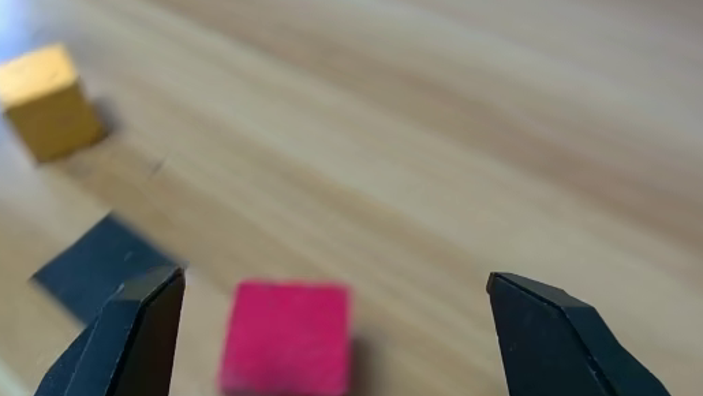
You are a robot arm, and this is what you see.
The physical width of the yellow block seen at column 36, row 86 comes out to 4.0 cm.
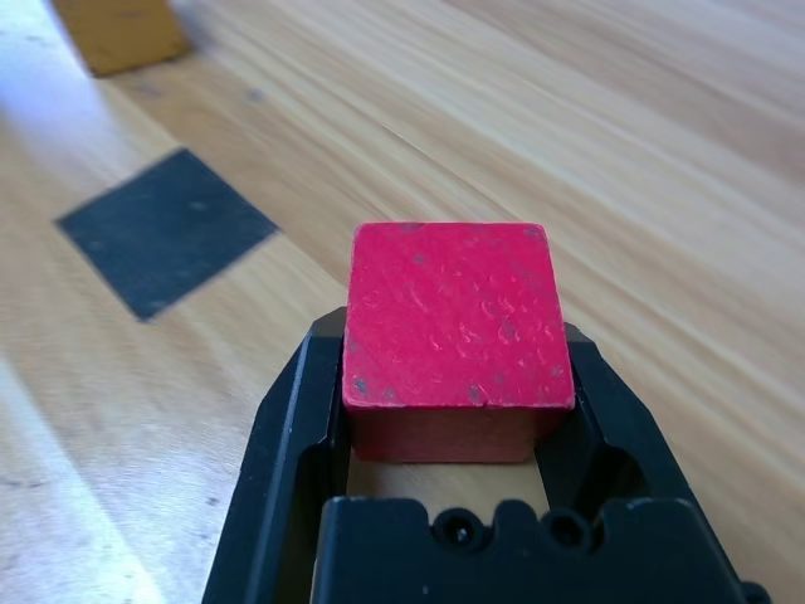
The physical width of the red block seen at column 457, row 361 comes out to 4.0 cm.
